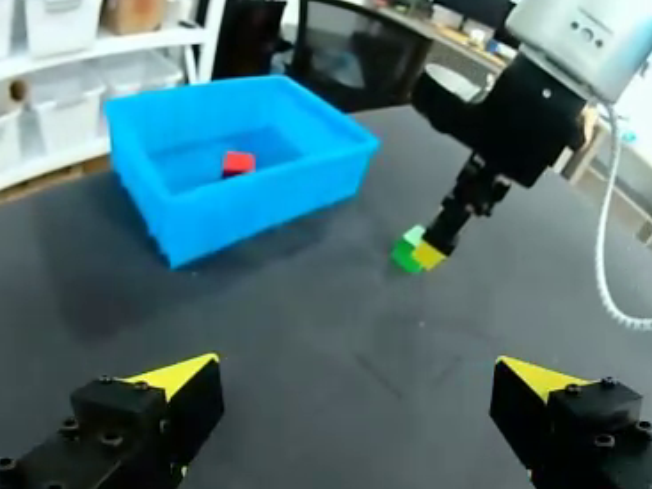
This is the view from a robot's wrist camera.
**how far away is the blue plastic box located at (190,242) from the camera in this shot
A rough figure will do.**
Estimated at 273 millimeters.

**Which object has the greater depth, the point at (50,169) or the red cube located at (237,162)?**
The point at (50,169).

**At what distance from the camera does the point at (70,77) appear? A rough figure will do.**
1097 millimeters.

